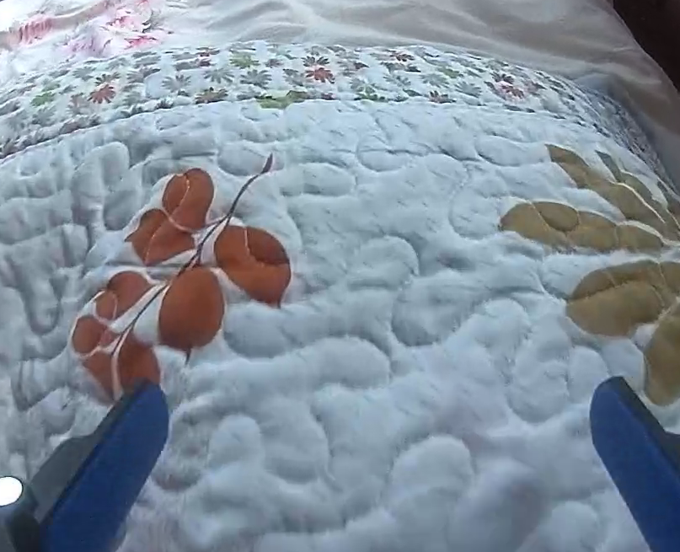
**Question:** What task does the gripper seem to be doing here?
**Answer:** It may be about to straighten or fold the bedding, but it isn't holding anything yet.

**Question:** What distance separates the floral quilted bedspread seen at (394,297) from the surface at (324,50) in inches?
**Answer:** 5.5 inches.

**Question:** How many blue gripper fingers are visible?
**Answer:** Two

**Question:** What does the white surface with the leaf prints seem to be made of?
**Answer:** Soft quilted fabric

